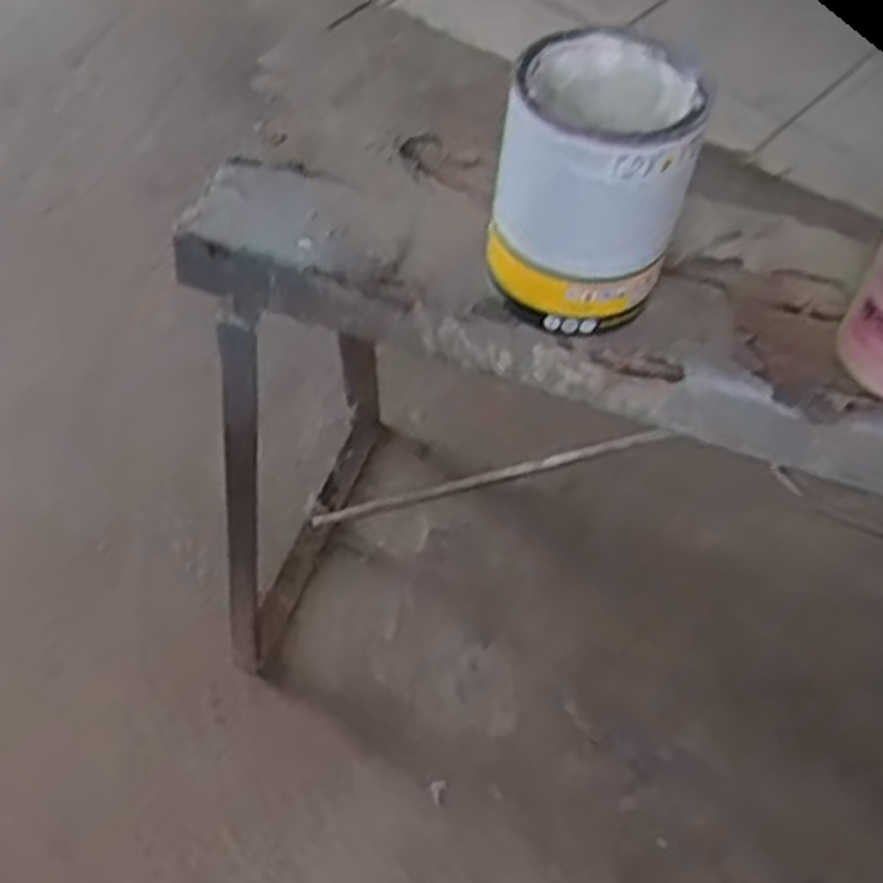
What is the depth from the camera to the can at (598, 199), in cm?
55.0
